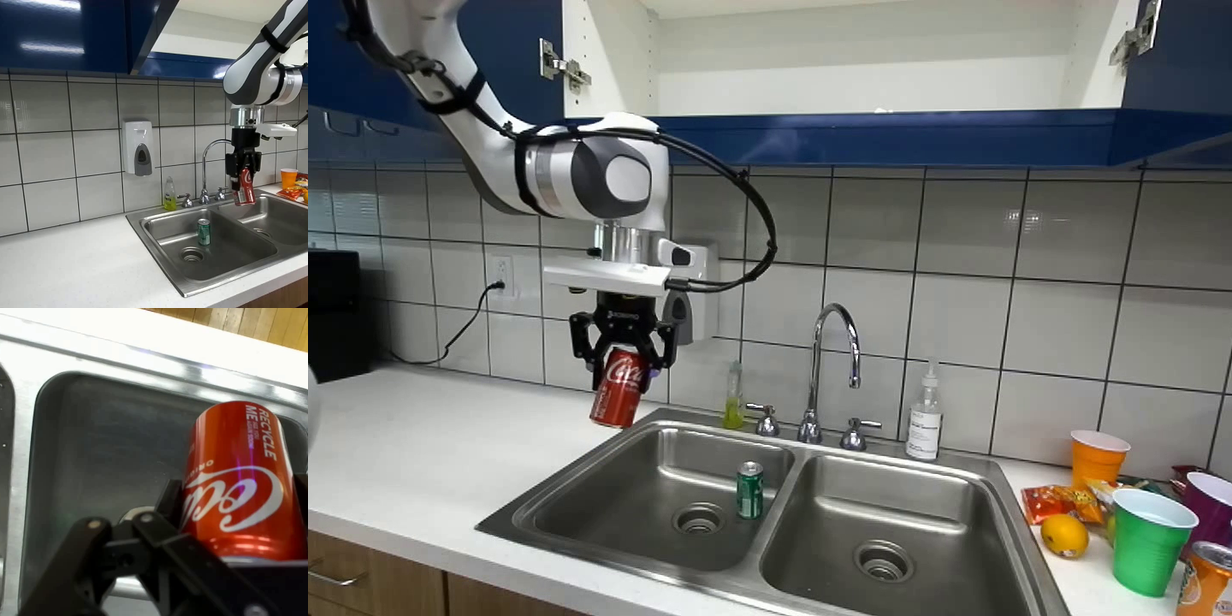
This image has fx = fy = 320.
> What's the range from the camera to the can seen at x=235, y=465?
(a) 13.9 cm
(b) 3.9 cm
(c) 7.4 cm
a
> From the camera's point of view, which is nearer: point x=25, y=384 or point x=145, y=541?
(a) point x=25, y=384
(b) point x=145, y=541
b
> Estimate depth: point x=19, y=502.
(a) 13.4 cm
(b) 43.2 cm
(c) 24.0 cm
(d) 7.4 cm
b
> Does the gap between the lens and point x=183, y=327 exceed 16 cm?
(a) Yes
(b) No
a
> From this vantage point, how far off is point x=230, y=537?
(a) 11.8 cm
(b) 5.7 cm
a
> What's the distance from my viewpoint to point x=84, y=335?
(a) 76.2 cm
(b) 359.0 cm
(c) 35.1 cm
(d) 165.3 cm
c
